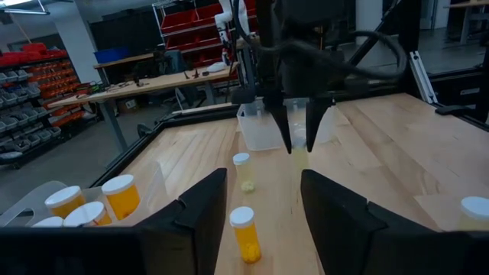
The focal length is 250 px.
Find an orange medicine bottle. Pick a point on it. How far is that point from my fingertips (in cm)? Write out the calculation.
Where the fingertips would meet: at (269, 183), depth ≈ 11.0 cm
Orange medicine bottle: at (241, 216), depth ≈ 26.3 cm
Ahead = object depth - fingertip depth = 26.3 - 11.0 = 15.3 cm
Right of the fingertips ≈ -1.5 cm
Down from the fingertips ≈ 6.3 cm
Distance = sqrt(ahead^2 + right^2 + down^2) = sqrt(15.3^2 + (-1.5)^2 + 6.3^2) = 16.6 cm
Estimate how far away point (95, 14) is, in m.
4.41
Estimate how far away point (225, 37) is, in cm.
237.2
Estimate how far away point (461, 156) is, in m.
0.38
